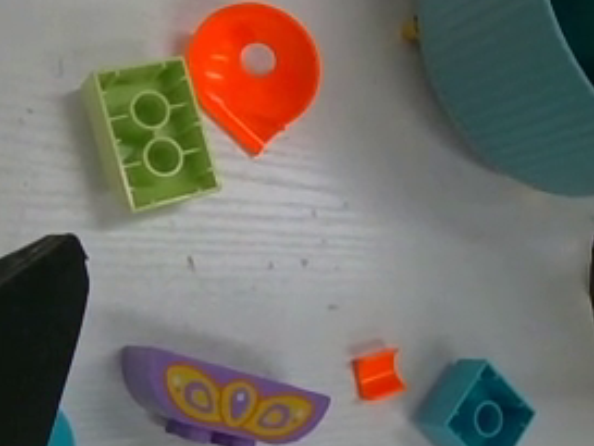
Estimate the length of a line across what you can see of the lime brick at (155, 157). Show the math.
Physical size ≈ 4.7 cm
Opposite edges: (130, 69), (169, 205)
Size in the image = √((169 − 130)² + (205 − 69)²) = 141 px
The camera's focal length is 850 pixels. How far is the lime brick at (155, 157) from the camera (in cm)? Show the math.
Distance from the camera = focal length × physical size ÷ size in the image = 850 × 4.7 ÷ 141 = 28.3 cm
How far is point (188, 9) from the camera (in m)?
0.315
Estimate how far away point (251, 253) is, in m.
0.310
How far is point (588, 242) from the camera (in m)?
0.390
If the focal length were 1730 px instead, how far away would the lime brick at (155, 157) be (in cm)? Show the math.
Distance from the camera = focal length × physical size ÷ size in the image = 1730 × 4.7 ÷ 141 = 57.7 cm
